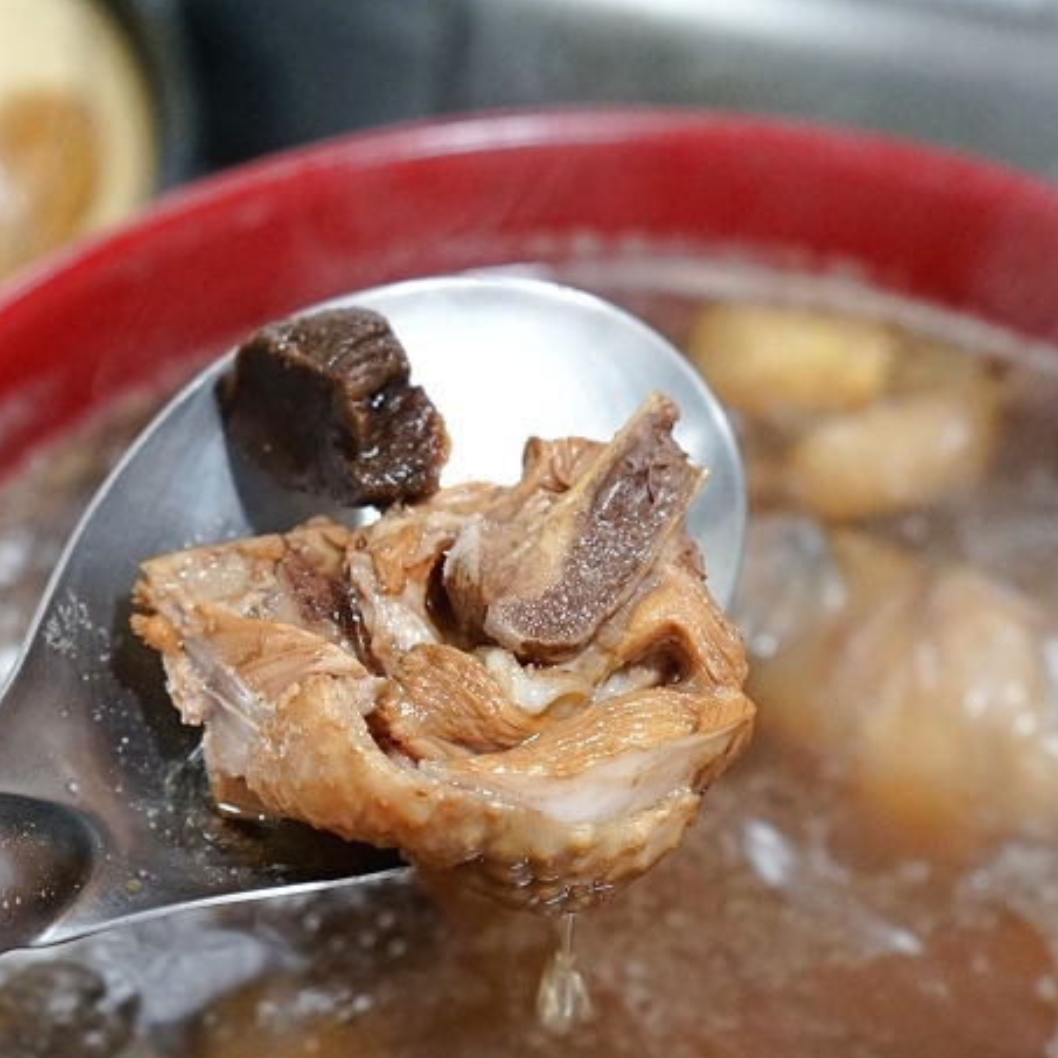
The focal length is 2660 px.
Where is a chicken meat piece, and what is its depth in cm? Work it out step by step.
Position in the image: (475, 666)
Opposite edges: (169, 676), (746, 662)
Apparent span = √((746 − 169)² + (676 − 662)²) = 577 px
True span ≈ 6.0 cm
Depth = focal length × true span / apparent span = 2660 × 6.0 / 577 = 27.7 cm
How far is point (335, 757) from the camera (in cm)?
26.1
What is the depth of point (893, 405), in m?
0.357
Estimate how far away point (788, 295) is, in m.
0.365
